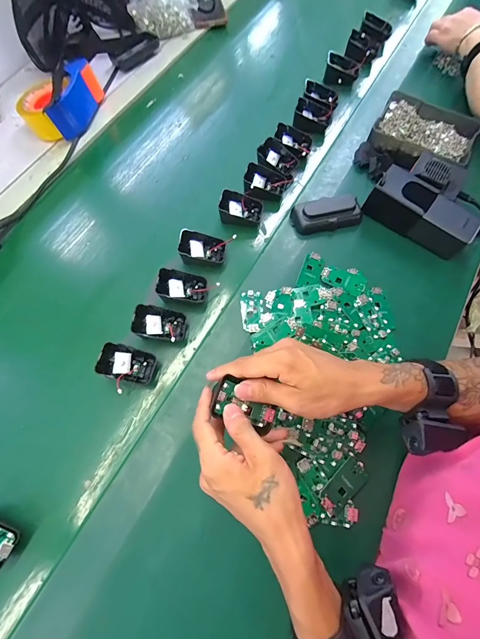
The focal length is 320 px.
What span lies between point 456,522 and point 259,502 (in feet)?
0.536

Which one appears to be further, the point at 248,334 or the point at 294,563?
the point at 248,334

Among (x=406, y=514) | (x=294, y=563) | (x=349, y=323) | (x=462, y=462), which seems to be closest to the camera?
(x=294, y=563)

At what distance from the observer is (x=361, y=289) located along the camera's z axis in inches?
18.10

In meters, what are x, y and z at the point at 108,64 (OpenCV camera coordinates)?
(-0.279, -0.541, 0.674)

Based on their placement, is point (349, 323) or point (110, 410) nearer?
point (349, 323)

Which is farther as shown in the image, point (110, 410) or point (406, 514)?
point (110, 410)

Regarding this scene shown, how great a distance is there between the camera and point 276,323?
1.416 feet

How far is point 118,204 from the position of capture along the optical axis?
537mm

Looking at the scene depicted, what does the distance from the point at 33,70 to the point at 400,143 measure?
2.554 ft

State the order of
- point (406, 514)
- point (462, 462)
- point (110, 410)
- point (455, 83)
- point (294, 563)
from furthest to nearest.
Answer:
point (455, 83), point (110, 410), point (406, 514), point (462, 462), point (294, 563)

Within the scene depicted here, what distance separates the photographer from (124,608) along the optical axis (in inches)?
13.35

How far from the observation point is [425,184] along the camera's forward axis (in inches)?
18.76

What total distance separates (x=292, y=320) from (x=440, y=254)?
268 millimetres

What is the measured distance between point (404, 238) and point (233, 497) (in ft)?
1.493

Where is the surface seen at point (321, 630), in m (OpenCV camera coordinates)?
(0.062, 0.237, 0.242)

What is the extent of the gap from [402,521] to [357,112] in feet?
2.211

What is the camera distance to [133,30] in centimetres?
72.6

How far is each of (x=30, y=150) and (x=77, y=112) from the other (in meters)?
0.114

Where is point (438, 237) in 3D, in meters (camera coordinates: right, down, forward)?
(0.295, -0.123, 0.474)

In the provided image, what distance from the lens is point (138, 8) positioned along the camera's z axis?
2.302 feet

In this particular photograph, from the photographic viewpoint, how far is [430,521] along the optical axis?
11.35 inches

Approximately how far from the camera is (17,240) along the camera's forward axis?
1.735 feet
